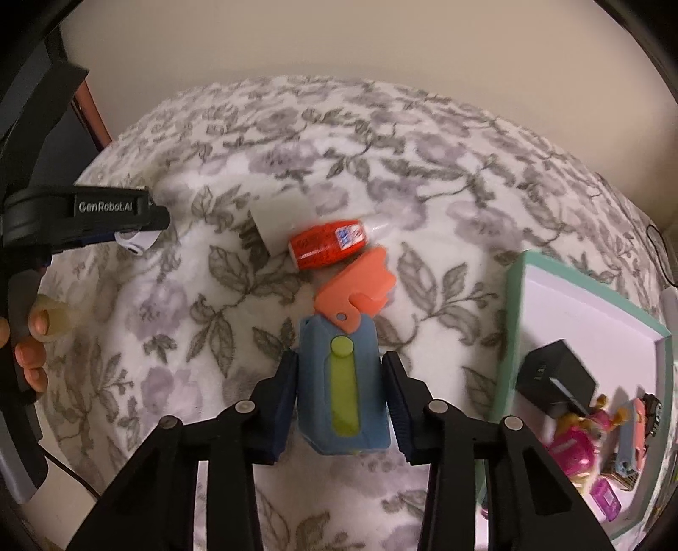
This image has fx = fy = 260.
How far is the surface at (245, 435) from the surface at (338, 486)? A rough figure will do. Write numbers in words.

Nine centimetres

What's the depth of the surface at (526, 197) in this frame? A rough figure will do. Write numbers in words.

Twenty centimetres

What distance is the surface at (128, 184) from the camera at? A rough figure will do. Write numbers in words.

Twenty-six centimetres

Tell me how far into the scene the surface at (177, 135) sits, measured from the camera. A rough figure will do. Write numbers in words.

Thirty-one centimetres

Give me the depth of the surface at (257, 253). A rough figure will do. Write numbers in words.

Nineteen centimetres

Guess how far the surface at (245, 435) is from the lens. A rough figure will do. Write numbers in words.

Seven centimetres

